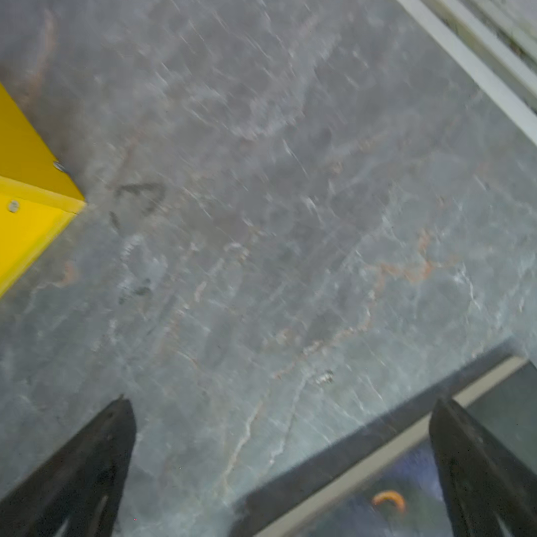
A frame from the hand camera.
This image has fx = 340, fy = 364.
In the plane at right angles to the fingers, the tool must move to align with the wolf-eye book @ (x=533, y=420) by 132 millimeters right and 74 millimeters down.
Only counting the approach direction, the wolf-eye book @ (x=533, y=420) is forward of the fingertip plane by 50 millimeters.
